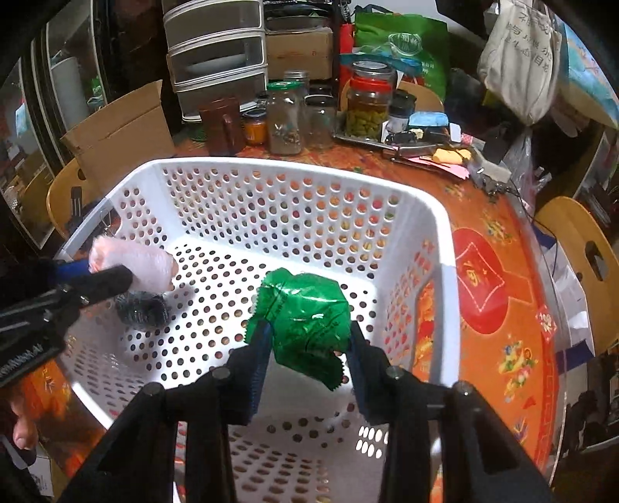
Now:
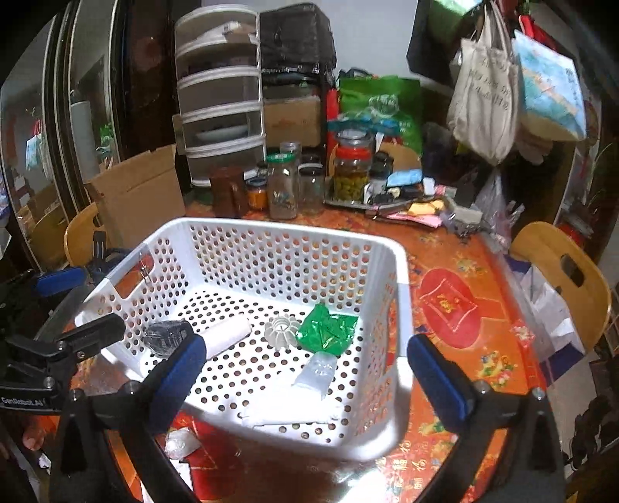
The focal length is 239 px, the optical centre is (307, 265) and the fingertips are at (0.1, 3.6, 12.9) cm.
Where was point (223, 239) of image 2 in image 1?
[202, 183]
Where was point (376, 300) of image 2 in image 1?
[398, 268]
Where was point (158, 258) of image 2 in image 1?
[126, 212]
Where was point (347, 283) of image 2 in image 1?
[362, 243]
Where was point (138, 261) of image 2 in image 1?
[99, 221]
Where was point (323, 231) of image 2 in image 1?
[333, 172]
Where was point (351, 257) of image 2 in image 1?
[370, 210]
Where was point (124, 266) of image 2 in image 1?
[84, 230]
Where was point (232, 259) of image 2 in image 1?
[214, 206]
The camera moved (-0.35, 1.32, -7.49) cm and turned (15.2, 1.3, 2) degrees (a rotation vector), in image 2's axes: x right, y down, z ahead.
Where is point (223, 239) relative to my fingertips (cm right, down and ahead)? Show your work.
Match in image 1: (202, 183)
Lens distortion: too large to triangulate
Depth ≈ 31.1 cm
Right of the camera ≈ -11.5 cm
Down from the camera ≈ -3.5 cm
Offset = (right, down, depth) - fingertips = (-11.5, -3.5, 31.1) - (0.1, 3.6, 12.9) = (-11.6, -7.1, 18.2) cm
Would the fingertips close on that exact spot? no
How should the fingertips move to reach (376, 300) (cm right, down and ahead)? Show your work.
Match in image 1: (398, 268)
Lens distortion: small
With the camera's turn undone = (398, 268) rotated by (-15.2, -1.3, -2) degrees = (396, 330)
Parallax in y = 330 - 300 = 30 px
Pixels from centre = 330 - 265 = 65 px
Depth = (focal length · move down - pixels from centre · move ahead) / parallax = (239 · 1.32 - 65 · (-7.49)) / 30 = (315.48 - (-486.85)) / 30 = 802.33 / 30 = 26.7 cm
Right of the camera ≈ 7.9 cm
Down from the camera ≈ 4.1 cm
Offset = (right, down, depth) - fingertips = (7.9, 4.1, 26.7) - (0.1, 3.6, 12.9) = (7.8, 0.5, 13.8) cm
Would the fingertips close on that exact spot? no
